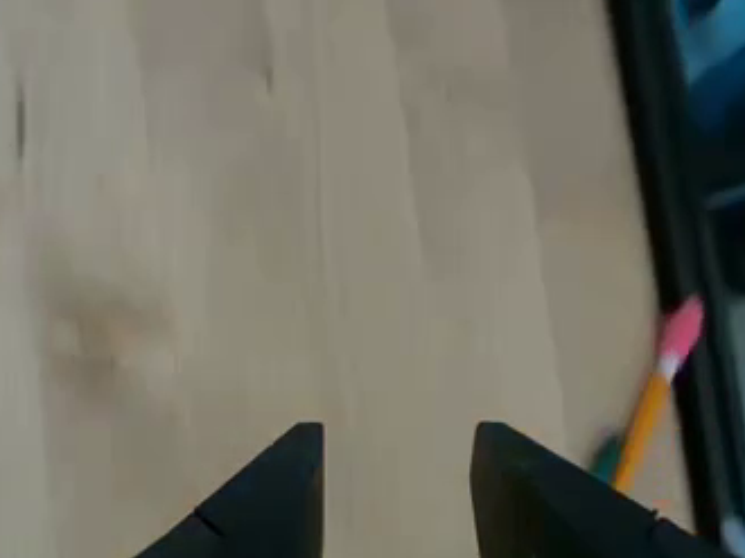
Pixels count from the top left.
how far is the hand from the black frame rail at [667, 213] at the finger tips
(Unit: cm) 23.4 cm, roughly.
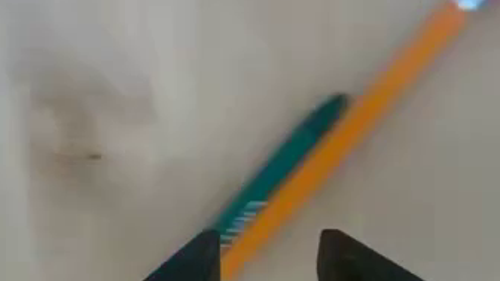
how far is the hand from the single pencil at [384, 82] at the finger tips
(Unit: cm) 6.5 cm, roughly.
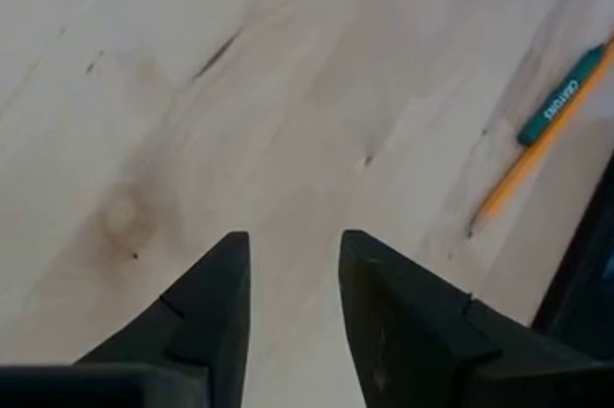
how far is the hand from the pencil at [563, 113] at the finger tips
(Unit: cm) 26.3 cm, roughly.
